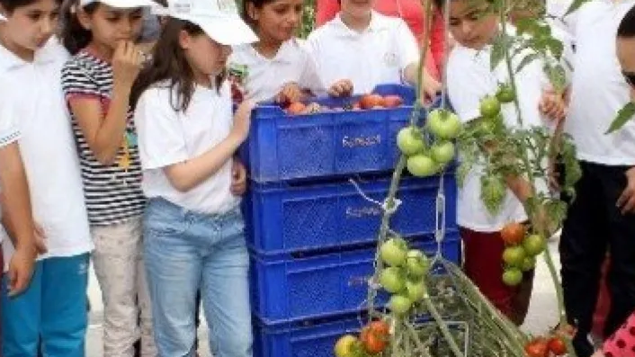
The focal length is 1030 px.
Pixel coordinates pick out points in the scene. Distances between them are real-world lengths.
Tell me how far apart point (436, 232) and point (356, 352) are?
0.47 m

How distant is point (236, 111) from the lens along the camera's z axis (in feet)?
9.87

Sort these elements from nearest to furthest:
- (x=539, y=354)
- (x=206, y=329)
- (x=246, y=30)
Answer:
(x=539, y=354), (x=246, y=30), (x=206, y=329)

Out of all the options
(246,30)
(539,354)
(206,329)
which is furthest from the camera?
(206,329)

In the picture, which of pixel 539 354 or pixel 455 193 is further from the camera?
pixel 455 193

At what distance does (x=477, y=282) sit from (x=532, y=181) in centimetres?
100

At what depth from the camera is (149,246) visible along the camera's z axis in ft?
9.90

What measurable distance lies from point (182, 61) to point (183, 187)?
36cm

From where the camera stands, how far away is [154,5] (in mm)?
3061

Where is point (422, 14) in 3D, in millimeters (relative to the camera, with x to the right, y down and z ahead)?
(418, -652, 4120)

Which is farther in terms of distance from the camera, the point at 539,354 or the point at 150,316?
the point at 150,316

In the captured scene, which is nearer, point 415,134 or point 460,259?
point 415,134

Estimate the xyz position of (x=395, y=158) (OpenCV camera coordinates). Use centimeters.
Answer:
(23, -6, 302)

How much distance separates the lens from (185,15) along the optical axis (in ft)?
9.57

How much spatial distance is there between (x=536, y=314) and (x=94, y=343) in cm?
187

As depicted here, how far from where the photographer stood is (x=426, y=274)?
2693mm

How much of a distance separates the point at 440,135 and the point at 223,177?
730 mm

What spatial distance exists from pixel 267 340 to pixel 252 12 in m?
1.07

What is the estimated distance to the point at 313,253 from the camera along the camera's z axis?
3.05 metres

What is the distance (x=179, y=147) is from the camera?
9.50ft

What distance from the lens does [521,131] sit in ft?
8.61

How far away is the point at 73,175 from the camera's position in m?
3.01

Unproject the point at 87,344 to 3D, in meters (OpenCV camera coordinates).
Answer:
(-0.92, 0.67, 4.14)
